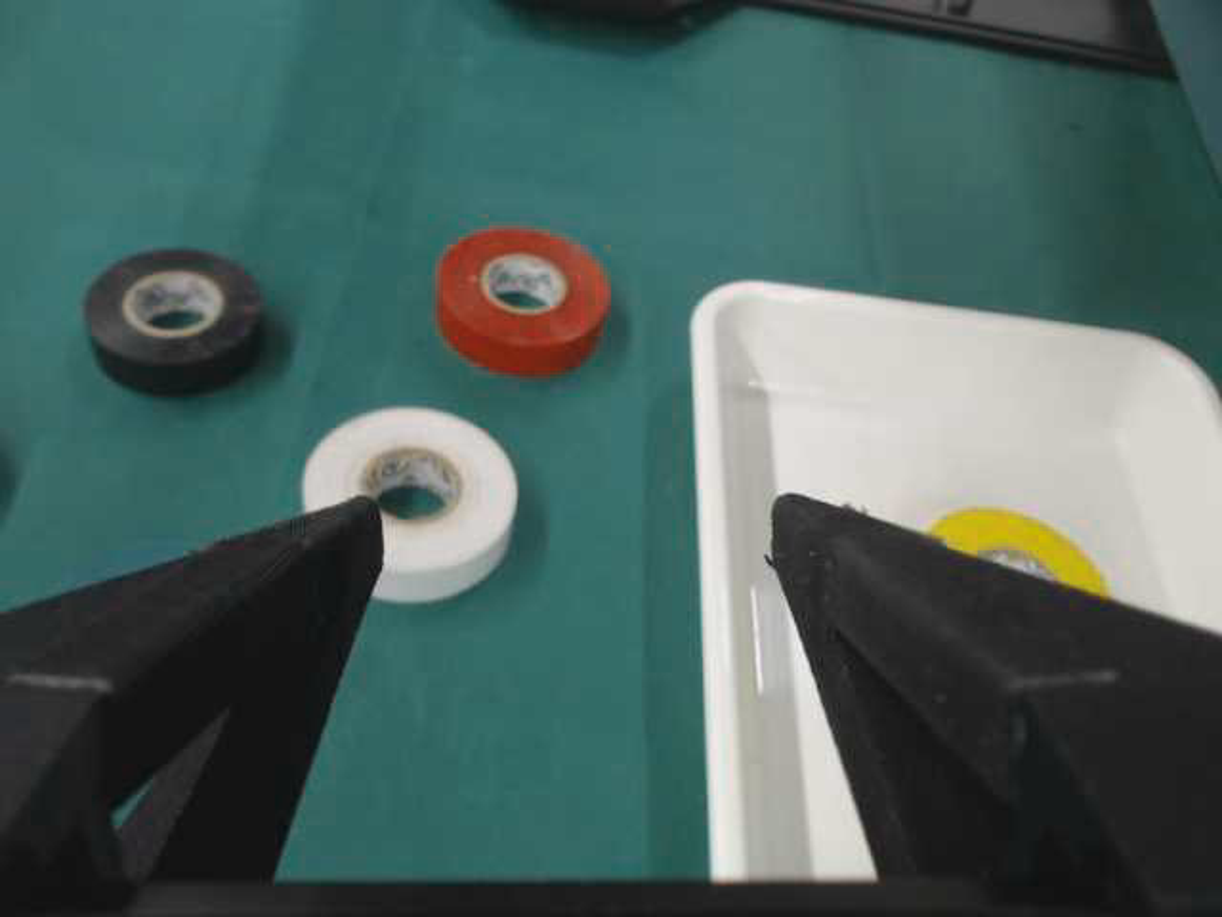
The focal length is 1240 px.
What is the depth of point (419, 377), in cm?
49.6
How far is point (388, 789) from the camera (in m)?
0.380
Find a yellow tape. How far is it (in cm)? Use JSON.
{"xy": [1016, 539], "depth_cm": 46.1}
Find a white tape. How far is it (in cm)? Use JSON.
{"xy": [440, 553], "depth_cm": 41.9}
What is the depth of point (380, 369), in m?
0.495
